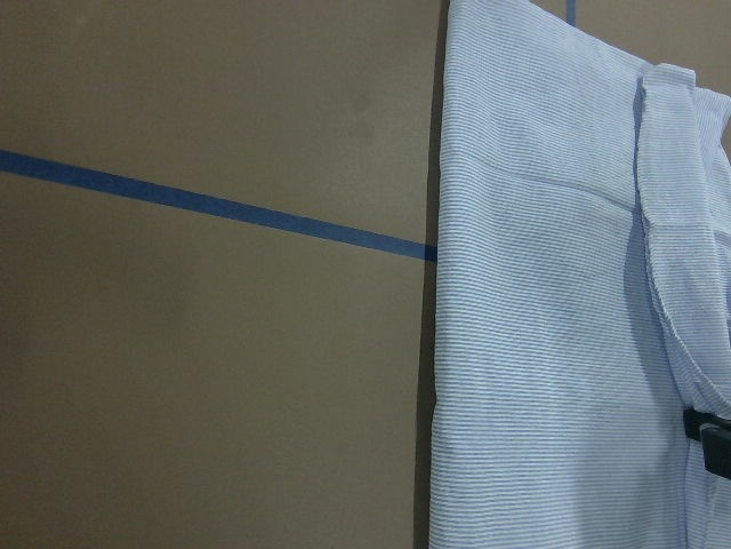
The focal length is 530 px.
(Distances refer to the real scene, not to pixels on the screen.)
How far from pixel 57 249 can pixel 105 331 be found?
0.043 metres

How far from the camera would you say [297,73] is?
313mm

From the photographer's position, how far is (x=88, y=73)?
0.866ft

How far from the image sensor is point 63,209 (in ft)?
0.821

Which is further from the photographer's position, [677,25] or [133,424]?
[677,25]

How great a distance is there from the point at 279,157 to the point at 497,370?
18.4 cm

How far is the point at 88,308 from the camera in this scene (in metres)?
0.249

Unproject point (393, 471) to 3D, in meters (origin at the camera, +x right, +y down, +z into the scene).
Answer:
(0.016, 0.110, 0.301)

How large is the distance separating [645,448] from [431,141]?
261mm

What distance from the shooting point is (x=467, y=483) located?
0.308 m

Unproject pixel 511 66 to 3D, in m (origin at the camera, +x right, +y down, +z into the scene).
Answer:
(0.105, -0.153, 0.385)

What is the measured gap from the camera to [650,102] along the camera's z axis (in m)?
0.436

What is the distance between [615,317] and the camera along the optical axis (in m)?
0.387

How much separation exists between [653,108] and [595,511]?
12.53 inches

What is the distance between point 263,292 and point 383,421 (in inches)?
3.95

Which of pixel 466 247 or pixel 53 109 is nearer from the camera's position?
pixel 53 109

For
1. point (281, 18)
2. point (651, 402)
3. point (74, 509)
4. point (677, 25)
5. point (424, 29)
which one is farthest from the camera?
point (677, 25)

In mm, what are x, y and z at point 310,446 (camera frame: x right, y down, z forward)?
(-30, 90, 283)

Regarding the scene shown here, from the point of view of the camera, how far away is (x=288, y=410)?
11.07 inches

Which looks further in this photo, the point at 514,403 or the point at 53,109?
the point at 514,403

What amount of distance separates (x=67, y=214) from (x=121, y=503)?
0.448 ft

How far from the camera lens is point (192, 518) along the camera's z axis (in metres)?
0.254

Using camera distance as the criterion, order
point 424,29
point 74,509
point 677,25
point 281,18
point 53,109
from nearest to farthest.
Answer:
1. point 74,509
2. point 53,109
3. point 281,18
4. point 424,29
5. point 677,25
